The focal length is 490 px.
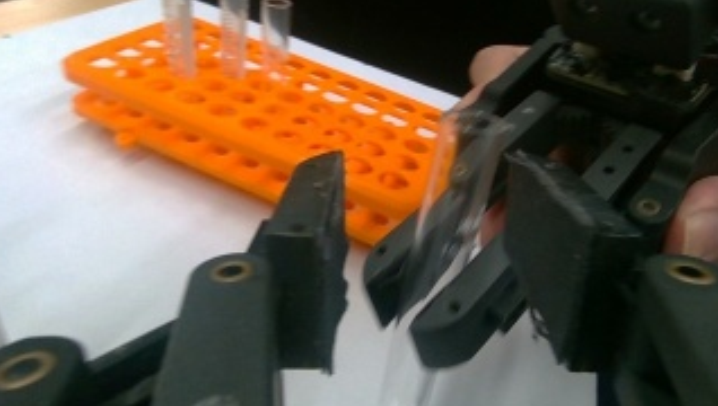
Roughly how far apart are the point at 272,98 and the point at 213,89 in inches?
1.58

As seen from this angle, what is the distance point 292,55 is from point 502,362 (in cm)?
26.2

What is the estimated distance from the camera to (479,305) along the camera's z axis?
0.397 feet

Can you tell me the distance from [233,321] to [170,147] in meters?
0.270

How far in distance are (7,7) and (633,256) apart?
0.604 meters

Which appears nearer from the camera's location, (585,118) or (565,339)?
(565,339)

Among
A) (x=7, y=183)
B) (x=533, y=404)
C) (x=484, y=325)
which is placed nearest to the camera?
(x=484, y=325)

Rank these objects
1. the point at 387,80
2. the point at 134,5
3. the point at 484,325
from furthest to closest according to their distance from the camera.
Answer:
the point at 134,5 → the point at 387,80 → the point at 484,325

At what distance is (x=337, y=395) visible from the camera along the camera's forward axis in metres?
0.225

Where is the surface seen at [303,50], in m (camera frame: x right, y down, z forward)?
(-0.055, -0.153, 0.487)

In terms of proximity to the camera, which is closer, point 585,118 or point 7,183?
point 585,118

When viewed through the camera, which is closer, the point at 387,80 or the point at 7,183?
the point at 7,183

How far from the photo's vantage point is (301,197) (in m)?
0.087

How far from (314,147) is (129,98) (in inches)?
4.56

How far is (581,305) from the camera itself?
7.5 centimetres

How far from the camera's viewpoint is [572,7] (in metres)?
0.155

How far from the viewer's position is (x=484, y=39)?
39.53 inches

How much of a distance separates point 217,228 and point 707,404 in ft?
0.875

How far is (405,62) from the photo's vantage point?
3.654 feet

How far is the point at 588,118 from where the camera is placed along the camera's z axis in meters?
0.162

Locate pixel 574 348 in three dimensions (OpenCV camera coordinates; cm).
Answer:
(3.4, 2.3, 7.8)

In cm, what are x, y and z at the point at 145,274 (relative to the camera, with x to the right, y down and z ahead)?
(-10.9, 3.6, 25.5)

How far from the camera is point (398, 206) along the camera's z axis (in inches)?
10.40
